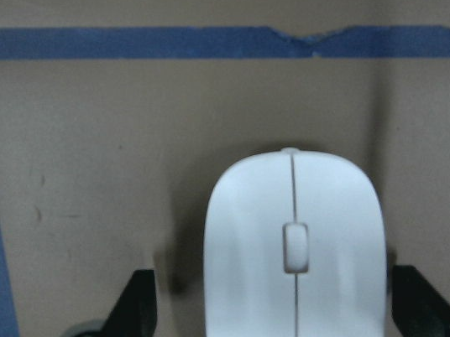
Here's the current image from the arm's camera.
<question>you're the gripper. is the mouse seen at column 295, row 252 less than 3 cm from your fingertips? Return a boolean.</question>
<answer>false</answer>
